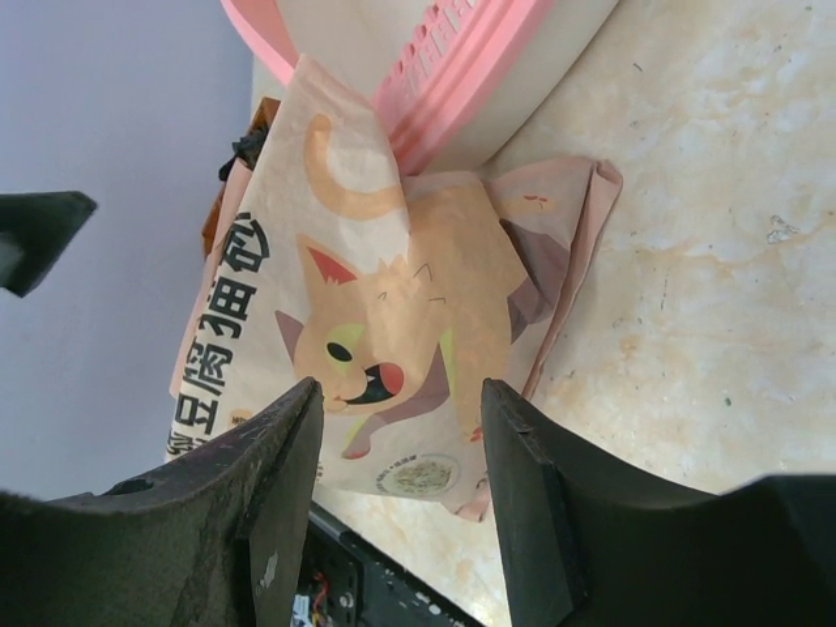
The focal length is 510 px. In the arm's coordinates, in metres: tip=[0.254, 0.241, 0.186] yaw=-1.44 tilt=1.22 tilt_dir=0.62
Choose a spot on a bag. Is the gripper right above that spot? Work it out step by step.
Bag: pixel (375, 284)
Where the gripper would land: (682, 380)
Gap right in the image ≈ -0.085 m
Gap up in the image ≈ 0.046 m
Image right, in the arm's axes = (cos(yaw), sin(yaw)) = (cos(-1.44), sin(-1.44)) = (0.130, -0.991)
Image up, in the arm's axes = (-sin(yaw), cos(yaw)) = (0.991, 0.130)
Move = gap right * image right + gap up * image up = -0.085 * (0.130, -0.991) + 0.046 * (0.991, 0.130) = (0.035, 0.090) m
Target = tip + move = (0.254, 0.241) + (0.035, 0.090) = (0.289, 0.331) m
Length of the move = sqrt(0.035^2 + 0.090^2) = 0.097 m
Lined up (within 0.02 m)? 0.097 >= 0.02, so no
